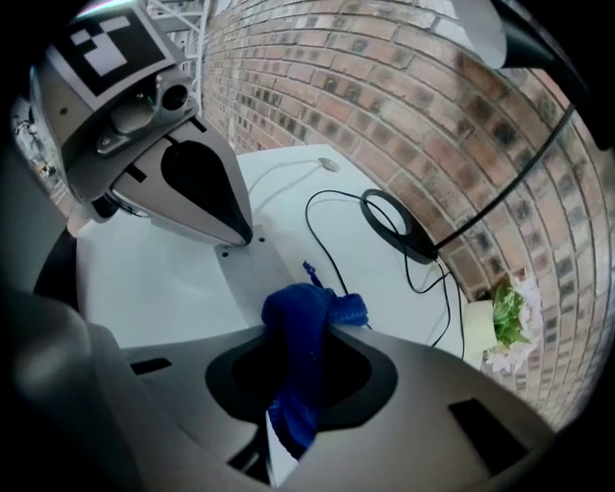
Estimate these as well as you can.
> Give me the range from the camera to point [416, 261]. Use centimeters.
24.9 cm.
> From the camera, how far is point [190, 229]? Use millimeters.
81 mm.
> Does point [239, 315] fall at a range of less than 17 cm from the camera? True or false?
True.
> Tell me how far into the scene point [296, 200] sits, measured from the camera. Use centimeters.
22.9 cm.
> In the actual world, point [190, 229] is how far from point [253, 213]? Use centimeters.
11.6 cm.
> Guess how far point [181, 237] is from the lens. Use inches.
5.7 in.
